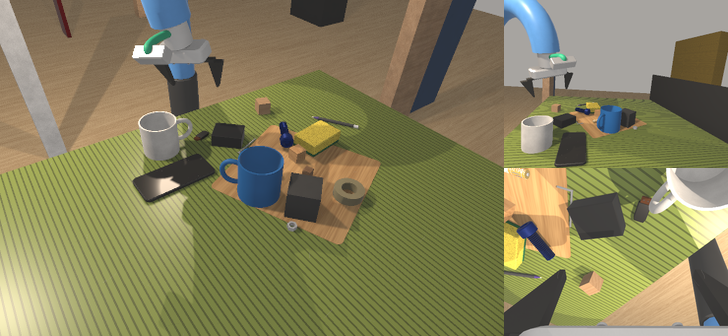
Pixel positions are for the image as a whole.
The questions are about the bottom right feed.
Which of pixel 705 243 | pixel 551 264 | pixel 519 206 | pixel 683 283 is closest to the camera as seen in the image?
pixel 705 243

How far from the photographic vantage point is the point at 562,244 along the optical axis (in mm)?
331

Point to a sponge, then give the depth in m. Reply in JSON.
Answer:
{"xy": [513, 246], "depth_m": 0.315}

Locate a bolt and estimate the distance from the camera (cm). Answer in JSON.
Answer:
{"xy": [535, 239], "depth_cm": 30.8}

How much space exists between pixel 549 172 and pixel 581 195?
5.2 centimetres

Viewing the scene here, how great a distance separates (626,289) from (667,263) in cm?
11.8

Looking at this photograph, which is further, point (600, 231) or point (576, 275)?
point (576, 275)

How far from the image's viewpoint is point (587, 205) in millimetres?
234

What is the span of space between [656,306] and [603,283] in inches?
55.68

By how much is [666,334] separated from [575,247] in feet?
0.923

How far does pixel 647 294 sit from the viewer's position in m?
1.568

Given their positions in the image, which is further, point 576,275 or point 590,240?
point 576,275

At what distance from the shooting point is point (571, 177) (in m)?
0.245

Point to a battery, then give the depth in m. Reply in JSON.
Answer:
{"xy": [518, 172], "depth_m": 0.240}

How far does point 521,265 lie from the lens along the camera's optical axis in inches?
15.81

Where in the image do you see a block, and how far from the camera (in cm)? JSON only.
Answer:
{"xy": [597, 216], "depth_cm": 24.1}

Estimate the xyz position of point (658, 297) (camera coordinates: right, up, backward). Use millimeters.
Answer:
(381, -408, -1566)

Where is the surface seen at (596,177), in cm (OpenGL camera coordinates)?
(-2.6, 10.3, -23.8)

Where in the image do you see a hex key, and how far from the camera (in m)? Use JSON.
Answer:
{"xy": [571, 199], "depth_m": 0.263}

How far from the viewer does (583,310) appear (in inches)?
18.74

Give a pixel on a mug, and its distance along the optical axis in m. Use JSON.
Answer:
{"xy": [693, 189], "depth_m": 0.194}

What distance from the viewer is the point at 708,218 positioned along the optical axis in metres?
0.244

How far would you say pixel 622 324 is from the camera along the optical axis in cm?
201.9
